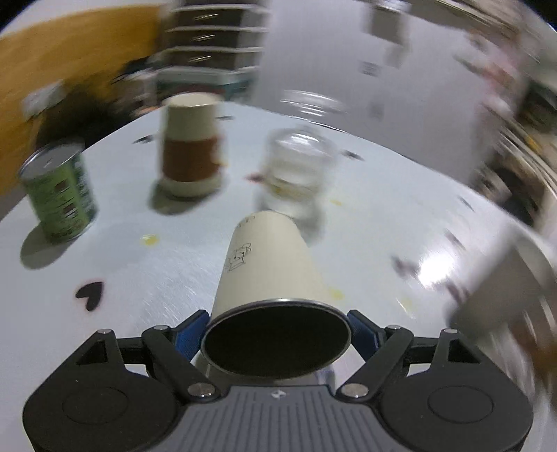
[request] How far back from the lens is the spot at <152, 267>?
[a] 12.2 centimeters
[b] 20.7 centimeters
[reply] b
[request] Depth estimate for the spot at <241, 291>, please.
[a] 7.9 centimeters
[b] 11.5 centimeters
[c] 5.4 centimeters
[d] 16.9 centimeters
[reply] b
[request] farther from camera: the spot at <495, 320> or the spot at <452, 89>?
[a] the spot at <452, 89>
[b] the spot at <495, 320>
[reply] a
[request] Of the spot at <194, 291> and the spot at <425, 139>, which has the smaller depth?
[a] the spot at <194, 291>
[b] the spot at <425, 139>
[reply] a
